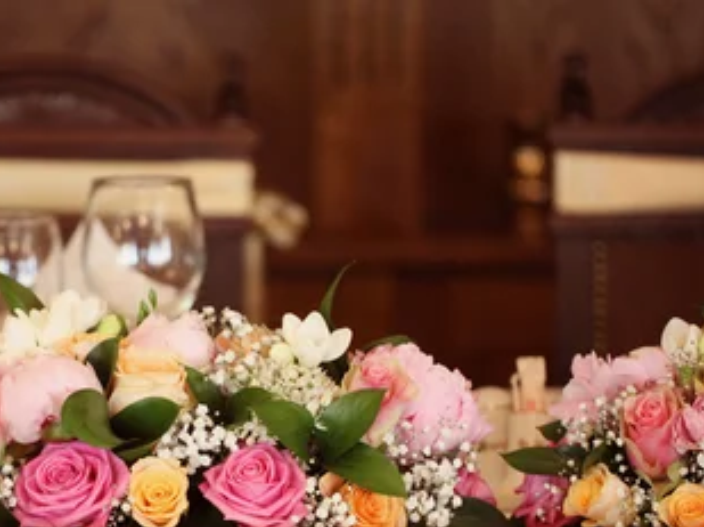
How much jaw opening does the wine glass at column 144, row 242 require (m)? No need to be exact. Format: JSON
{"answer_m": 0.11}

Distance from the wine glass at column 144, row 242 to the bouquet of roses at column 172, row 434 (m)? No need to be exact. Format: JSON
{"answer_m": 0.80}

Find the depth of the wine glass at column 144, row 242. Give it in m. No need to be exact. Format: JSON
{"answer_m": 3.14}

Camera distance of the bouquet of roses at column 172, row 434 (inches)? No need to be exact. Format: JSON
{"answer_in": 93}

